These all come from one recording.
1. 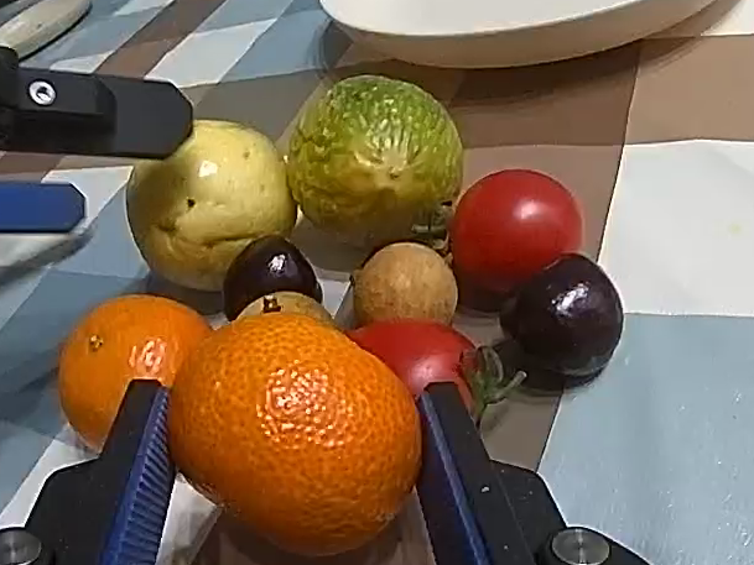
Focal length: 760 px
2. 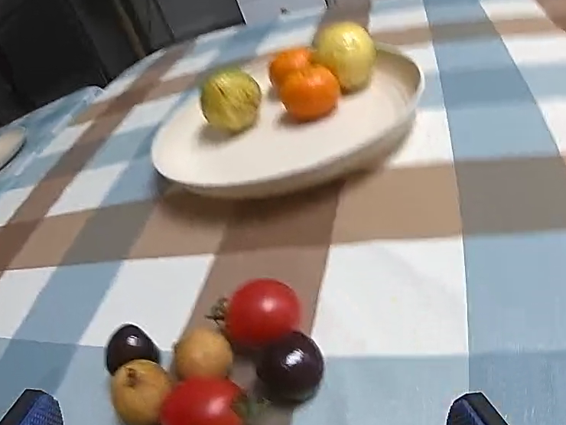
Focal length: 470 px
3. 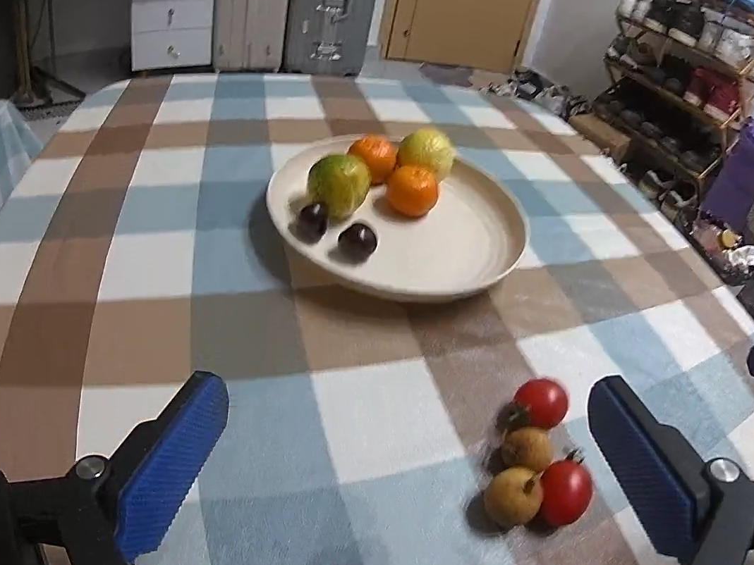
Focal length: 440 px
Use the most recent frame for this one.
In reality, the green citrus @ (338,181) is 4.5 cm wide.
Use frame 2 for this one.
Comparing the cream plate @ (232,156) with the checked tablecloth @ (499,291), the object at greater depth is the cream plate.
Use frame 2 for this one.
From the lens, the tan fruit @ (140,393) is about 17.6 cm away.
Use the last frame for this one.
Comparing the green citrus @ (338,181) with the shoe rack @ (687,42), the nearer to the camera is the green citrus.
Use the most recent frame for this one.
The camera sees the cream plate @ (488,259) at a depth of 32.2 cm.
